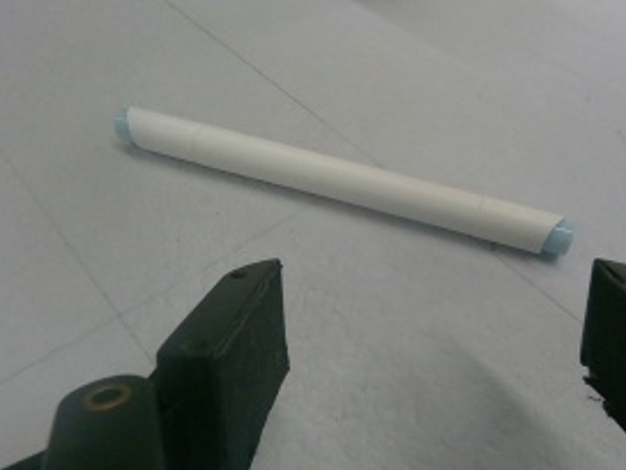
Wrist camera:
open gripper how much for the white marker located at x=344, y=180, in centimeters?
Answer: I'd say 1.2 centimeters.
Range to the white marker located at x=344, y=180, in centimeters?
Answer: Maybe 15.4 centimeters.
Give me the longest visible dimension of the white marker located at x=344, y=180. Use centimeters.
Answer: Somewhere around 14.6 centimeters.
